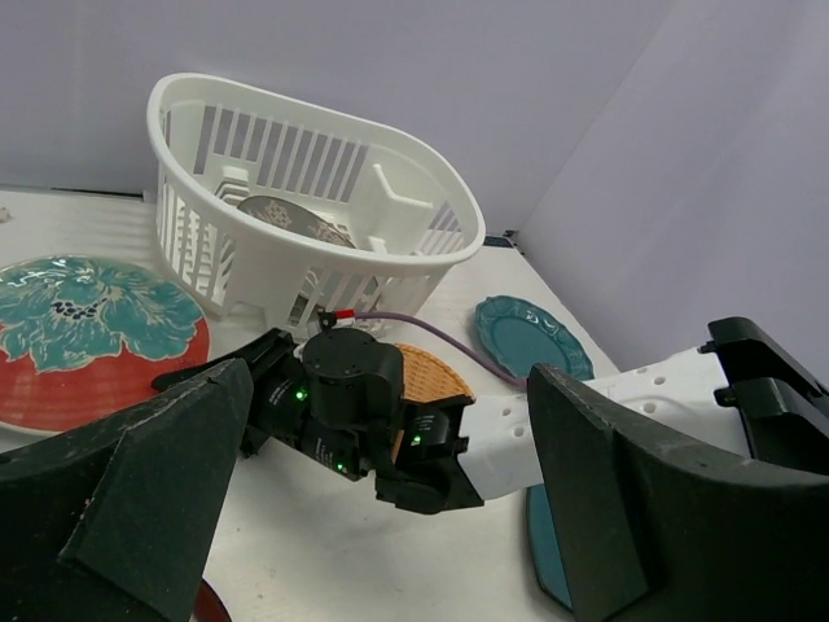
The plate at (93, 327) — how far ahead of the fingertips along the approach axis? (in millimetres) Approximately 215 mm
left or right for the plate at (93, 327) Left
